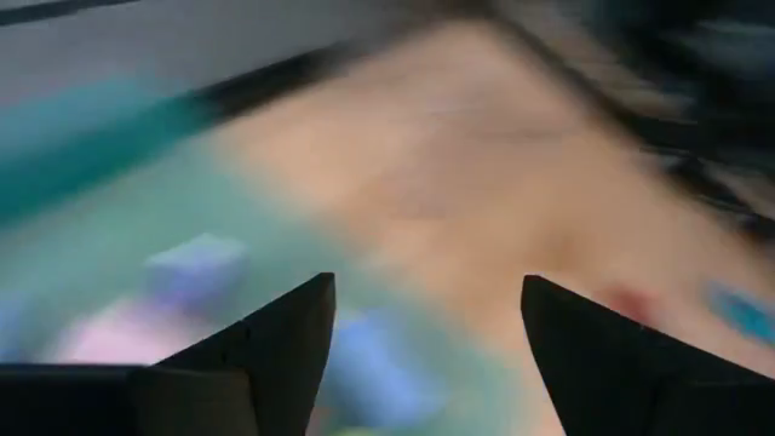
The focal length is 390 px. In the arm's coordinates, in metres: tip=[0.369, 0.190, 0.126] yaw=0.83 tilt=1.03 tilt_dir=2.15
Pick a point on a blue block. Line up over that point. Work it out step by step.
Blue block: at (389, 395)
Going straight down, the gripper lands at: (314, 396)
Error right in the picture ≈ 0.026 m
Error up in the picture ≈ -0.006 m
Picture right, in the arm's axes = (cos(yaw), sin(yaw)) = (cos(0.83), sin(0.83)) = (0.675, 0.738)
Picture up, in the arm's axes = (-sin(yaw), cos(yaw)) = (-0.738, 0.675)
Move = error right × picture right + error up × picture up = 0.026 × (0.675, 0.738) + (-0.006) × (-0.738, 0.675) = (0.022, 0.015) m
New position = tip + move = (0.369, 0.190) + (0.022, 0.015) = (0.391, 0.205) m
Length of the move = √(0.022² + 0.015²) = 0.027 m
Lined up already (within 0.02 m)? 0.027 ≥ 0.02, so no
